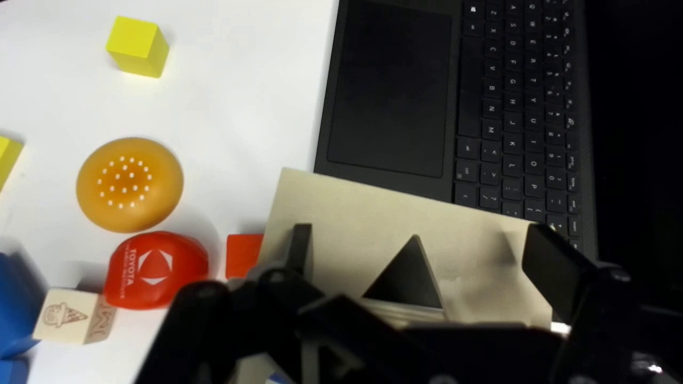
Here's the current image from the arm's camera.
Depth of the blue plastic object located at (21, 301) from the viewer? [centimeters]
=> 24.1
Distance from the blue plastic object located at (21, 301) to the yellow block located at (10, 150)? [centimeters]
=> 10.9
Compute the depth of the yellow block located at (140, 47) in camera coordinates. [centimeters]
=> 28.7
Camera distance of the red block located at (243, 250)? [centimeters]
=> 25.4
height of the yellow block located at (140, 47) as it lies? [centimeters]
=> 2.5
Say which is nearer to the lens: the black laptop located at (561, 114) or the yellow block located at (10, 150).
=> yellow block
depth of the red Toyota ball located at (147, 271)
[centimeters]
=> 23.0
